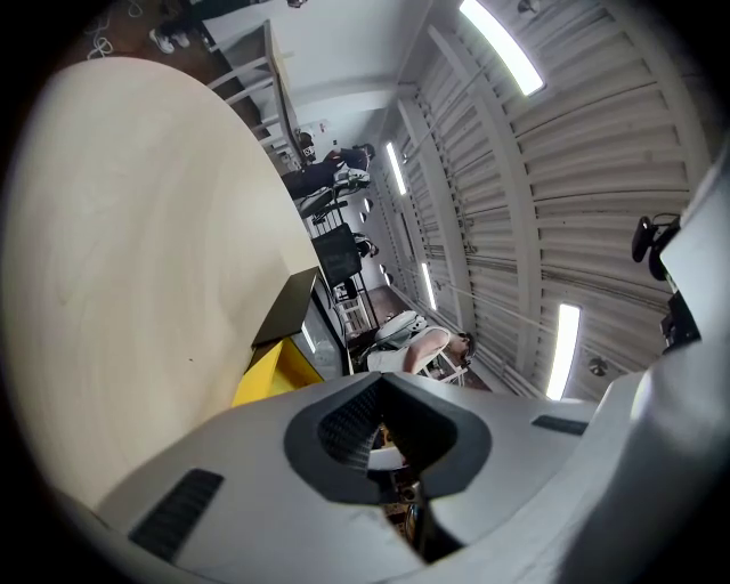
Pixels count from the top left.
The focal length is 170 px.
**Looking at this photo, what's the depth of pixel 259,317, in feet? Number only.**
0.8

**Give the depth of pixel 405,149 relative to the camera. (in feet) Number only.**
11.0

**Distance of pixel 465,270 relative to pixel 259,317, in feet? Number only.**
11.2

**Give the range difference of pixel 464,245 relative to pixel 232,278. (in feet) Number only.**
9.0

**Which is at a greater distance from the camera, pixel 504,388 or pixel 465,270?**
pixel 465,270

